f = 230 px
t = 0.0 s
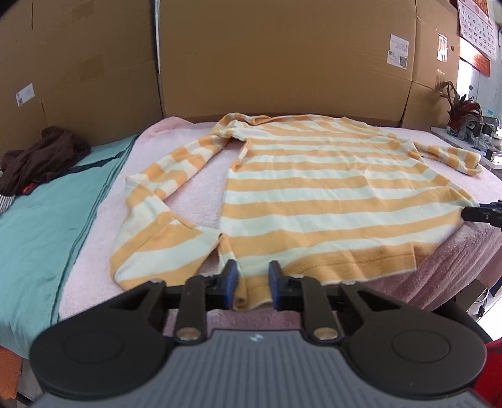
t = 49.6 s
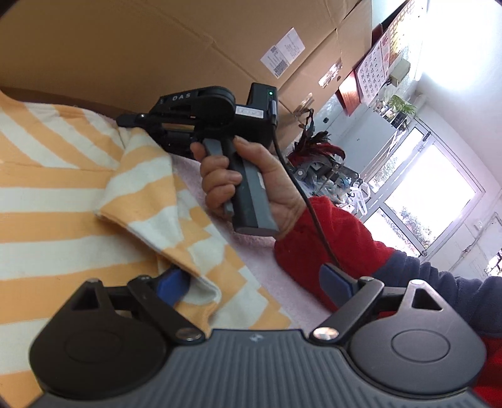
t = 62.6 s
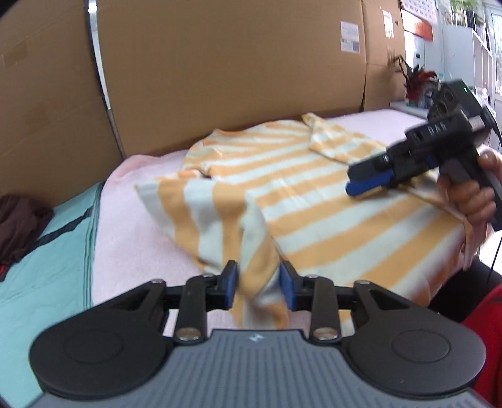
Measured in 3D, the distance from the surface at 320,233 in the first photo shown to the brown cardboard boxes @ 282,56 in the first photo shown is 424 millimeters.
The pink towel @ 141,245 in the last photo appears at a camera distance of 233 millimeters.
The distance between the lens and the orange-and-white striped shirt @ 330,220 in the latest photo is 228 millimeters.
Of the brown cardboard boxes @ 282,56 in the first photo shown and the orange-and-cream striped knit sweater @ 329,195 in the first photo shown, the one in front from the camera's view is the orange-and-cream striped knit sweater.
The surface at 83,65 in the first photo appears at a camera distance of 355 millimeters.
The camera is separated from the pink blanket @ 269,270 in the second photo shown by 238 millimeters.
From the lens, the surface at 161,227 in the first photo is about 202 millimeters away.
